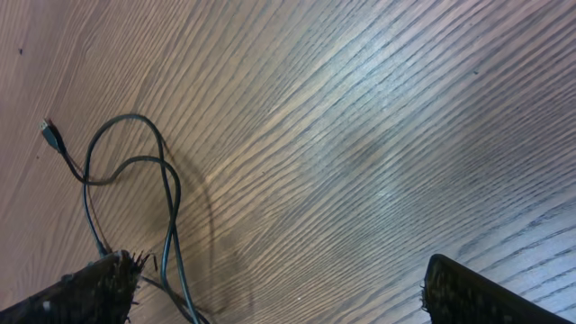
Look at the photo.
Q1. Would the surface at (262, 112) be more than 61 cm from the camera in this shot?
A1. No

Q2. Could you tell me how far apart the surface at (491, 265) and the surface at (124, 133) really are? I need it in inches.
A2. 14.0

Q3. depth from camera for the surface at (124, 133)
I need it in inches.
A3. 12.7

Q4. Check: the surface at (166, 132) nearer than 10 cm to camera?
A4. No

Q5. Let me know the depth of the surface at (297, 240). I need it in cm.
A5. 25.4

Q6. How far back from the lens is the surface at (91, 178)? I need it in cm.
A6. 36.4

